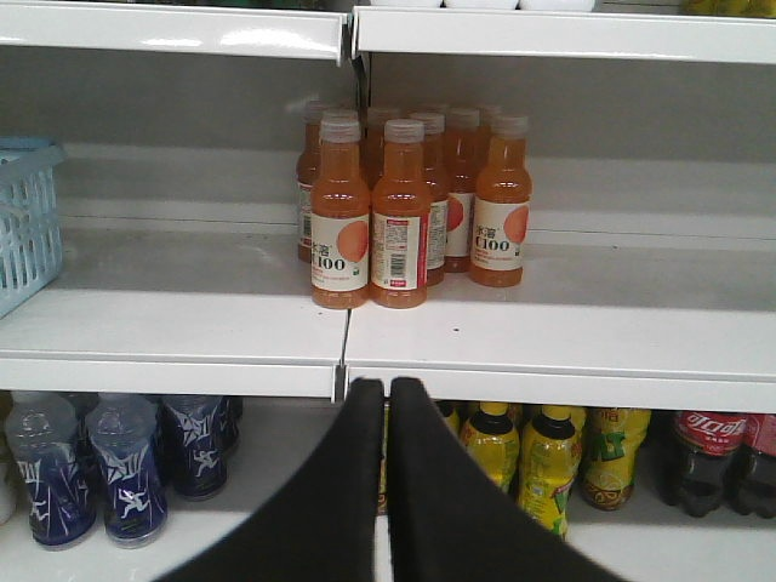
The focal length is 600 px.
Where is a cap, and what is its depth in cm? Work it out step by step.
Position in the image: (400, 130)
Edge pixels: (384, 130), (423, 130)
Size in pixels = 423 - 384 = 39 px
True size ~ 3.8 cm
Distance = focal length * true size / size in pixels = 600 * 3.8 / 39 = 58.5 cm
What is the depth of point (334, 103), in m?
0.763
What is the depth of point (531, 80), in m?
0.778
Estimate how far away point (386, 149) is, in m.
0.605
